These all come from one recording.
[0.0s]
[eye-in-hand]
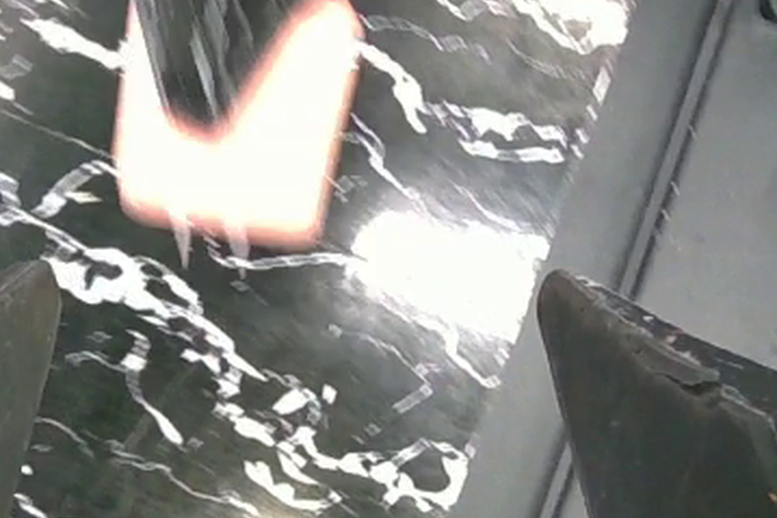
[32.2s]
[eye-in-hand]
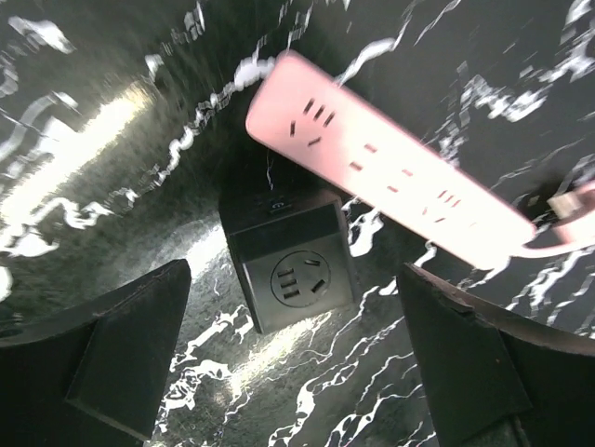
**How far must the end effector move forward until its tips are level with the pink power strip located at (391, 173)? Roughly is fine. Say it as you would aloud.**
Eight centimetres.

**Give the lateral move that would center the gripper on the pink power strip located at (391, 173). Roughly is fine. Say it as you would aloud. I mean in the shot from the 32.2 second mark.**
Right by five centimetres.

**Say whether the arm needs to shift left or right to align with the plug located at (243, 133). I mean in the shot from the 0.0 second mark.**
Left.

